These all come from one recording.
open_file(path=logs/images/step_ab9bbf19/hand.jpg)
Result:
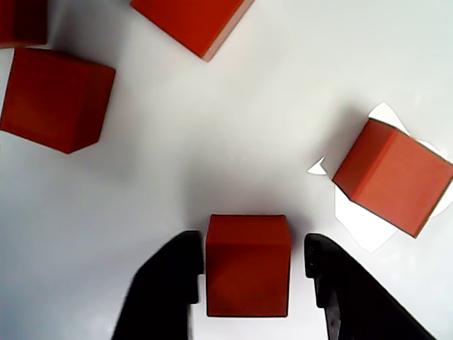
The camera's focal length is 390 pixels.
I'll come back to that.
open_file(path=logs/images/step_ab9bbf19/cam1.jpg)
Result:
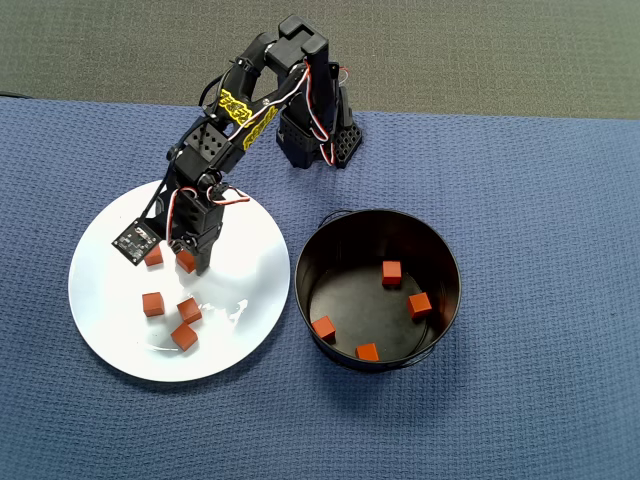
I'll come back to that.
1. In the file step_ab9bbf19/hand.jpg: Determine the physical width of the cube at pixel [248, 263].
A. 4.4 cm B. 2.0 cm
B.
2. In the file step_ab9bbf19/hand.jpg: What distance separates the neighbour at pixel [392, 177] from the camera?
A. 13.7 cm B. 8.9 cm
B.
